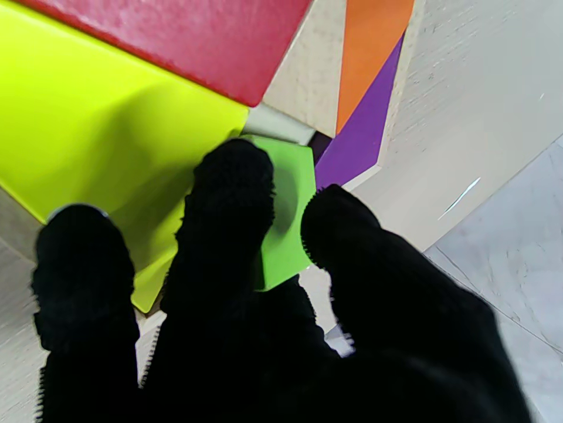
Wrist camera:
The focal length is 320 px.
Which object has the greater depth, the spot at [439, 88] or the spot at [535, 146]?
[A] the spot at [535, 146] [B] the spot at [439, 88]
Answer: [A] the spot at [535, 146]
Depth estimate for the spot at [200, 157], please.
[A] 6.1 centimeters [B] 9.4 centimeters
Answer: [B] 9.4 centimeters
Nearer to camera: the spot at [410, 185], or the spot at [353, 94]?
[A] the spot at [410, 185] [B] the spot at [353, 94]
Answer: [B] the spot at [353, 94]
Give me the depth of the spot at [562, 79].
[A] 38.3 centimeters [B] 18.1 centimeters [C] 26.3 centimeters
Answer: [A] 38.3 centimeters
